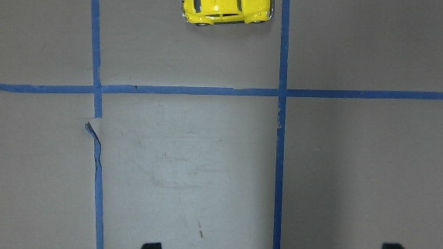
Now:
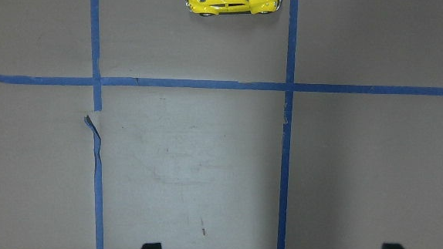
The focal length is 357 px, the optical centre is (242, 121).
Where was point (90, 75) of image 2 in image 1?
[91, 84]
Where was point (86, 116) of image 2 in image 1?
[87, 123]
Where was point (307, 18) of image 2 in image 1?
[298, 26]
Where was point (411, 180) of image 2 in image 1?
[402, 182]
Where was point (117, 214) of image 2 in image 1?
[117, 218]
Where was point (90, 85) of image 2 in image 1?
[91, 93]
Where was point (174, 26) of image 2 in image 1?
[171, 36]
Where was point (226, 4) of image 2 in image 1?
[221, 14]
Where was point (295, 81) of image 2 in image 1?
[288, 87]
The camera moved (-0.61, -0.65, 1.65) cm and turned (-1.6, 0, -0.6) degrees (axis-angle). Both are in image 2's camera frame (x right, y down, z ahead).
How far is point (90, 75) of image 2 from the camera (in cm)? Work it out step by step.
In image 1: (91, 84)
Lens distortion: small
Corrected for the turn = (91, 84) rotated by (1.6, 0, 0.6) degrees = (91, 72)
Disparity in y = 72 - 75 = -3 px, too small to triangulate
Depth by eye ~ 44.6 cm
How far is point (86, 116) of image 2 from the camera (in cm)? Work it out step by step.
In image 1: (87, 123)
Lens distortion: small
Corrected for the turn = (87, 123) rotated by (1.6, 0, 0.6) degrees = (87, 111)
Disparity in y = 111 - 116 = -5 px, too small to triangulate
Depth by eye ~ 45.3 cm
